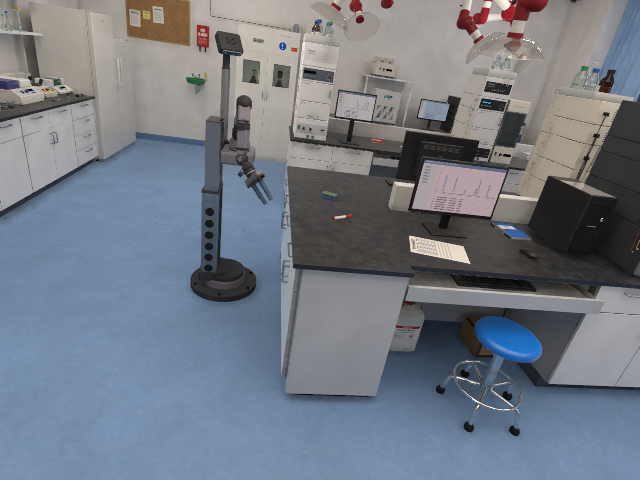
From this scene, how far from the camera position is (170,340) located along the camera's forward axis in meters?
2.272

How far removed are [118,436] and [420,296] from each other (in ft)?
4.913

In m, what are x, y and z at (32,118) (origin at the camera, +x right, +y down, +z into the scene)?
(-2.617, -1.106, 3.486)

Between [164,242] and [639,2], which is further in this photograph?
[639,2]

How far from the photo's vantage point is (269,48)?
5513mm

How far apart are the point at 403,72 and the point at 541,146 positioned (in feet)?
12.703

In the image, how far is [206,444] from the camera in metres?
1.720

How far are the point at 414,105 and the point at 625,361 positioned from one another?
206.69 inches

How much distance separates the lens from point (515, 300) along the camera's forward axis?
187.2 cm

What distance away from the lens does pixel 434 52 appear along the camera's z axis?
6202 mm

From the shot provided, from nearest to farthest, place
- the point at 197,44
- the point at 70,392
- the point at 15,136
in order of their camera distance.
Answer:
the point at 70,392
the point at 15,136
the point at 197,44

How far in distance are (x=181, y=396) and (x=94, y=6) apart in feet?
19.844

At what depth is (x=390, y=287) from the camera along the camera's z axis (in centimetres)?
177.0

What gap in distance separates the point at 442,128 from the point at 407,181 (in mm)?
3900

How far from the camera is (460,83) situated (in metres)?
6.452

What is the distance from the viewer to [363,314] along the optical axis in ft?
5.984

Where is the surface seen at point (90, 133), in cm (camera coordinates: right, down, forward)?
(-278.7, -129.3, 465.1)

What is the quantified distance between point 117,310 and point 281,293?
1.051 m

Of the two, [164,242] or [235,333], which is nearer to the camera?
[235,333]

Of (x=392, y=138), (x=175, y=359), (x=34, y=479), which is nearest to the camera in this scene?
(x=34, y=479)

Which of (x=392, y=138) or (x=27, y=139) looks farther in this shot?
(x=392, y=138)

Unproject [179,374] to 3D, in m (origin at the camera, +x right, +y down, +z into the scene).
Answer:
(-0.753, 0.721, 2.053)

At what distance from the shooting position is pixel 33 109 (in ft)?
11.606
